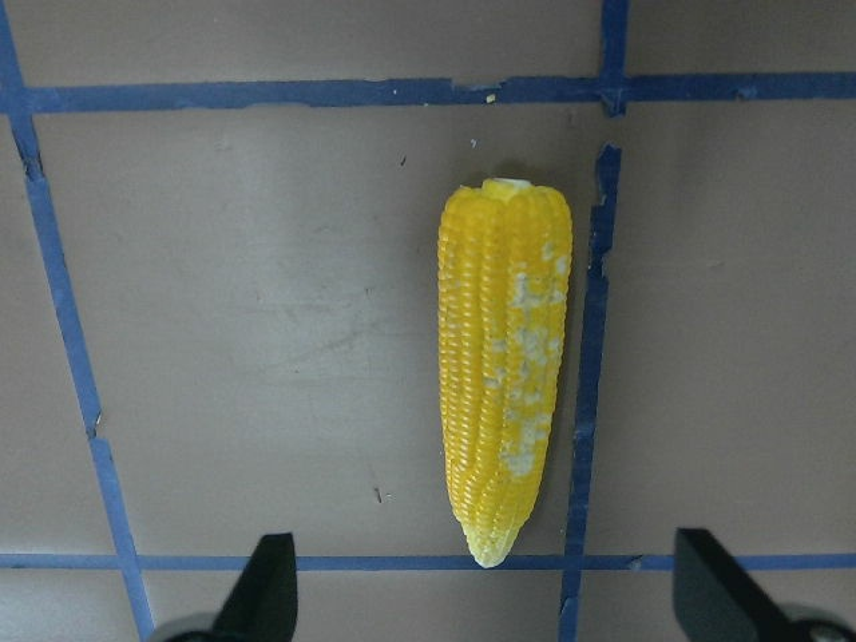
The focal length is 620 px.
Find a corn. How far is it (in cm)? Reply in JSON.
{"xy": [503, 248], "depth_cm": 22.5}
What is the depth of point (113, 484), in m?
0.324
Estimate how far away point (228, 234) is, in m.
0.271
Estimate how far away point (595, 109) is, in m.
0.249
